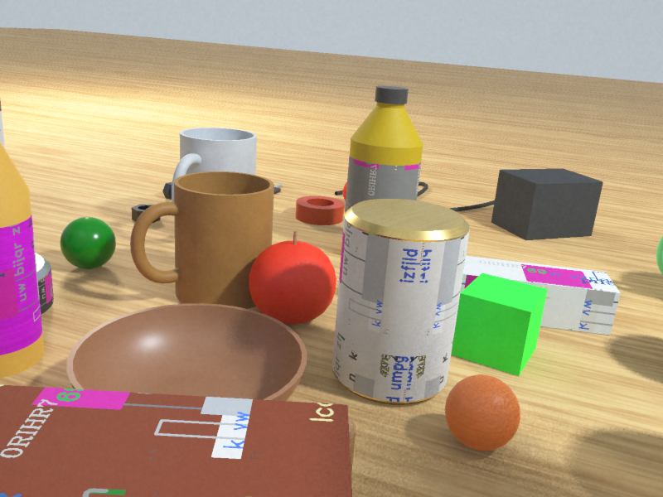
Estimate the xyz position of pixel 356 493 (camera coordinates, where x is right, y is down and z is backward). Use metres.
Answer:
(0.012, 0.118, -0.304)

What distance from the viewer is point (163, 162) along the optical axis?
947mm

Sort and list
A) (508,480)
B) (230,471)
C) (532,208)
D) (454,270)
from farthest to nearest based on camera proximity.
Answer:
(532,208), (454,270), (508,480), (230,471)

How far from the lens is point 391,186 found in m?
0.58

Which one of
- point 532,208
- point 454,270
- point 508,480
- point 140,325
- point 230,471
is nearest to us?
point 230,471

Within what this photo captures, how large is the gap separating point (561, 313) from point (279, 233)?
0.993 ft

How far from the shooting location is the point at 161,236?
634 mm

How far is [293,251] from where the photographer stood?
1.473 ft

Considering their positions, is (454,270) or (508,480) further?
(454,270)

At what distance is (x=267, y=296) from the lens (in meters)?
0.44

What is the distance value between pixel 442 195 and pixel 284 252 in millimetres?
475

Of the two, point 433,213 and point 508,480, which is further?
point 433,213

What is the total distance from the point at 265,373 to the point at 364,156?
0.26m

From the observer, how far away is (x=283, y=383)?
0.36 m

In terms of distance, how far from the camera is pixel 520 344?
0.41 meters

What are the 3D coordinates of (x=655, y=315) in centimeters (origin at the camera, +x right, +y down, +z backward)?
(27.4, 5.6, -53.3)

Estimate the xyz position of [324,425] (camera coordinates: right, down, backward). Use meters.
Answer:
(-0.003, 0.065, -0.230)

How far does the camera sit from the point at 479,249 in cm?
66.4

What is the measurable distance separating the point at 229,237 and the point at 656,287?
0.41m

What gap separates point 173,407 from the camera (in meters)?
0.23

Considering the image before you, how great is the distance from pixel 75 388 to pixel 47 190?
51.8cm

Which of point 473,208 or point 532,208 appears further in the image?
point 473,208
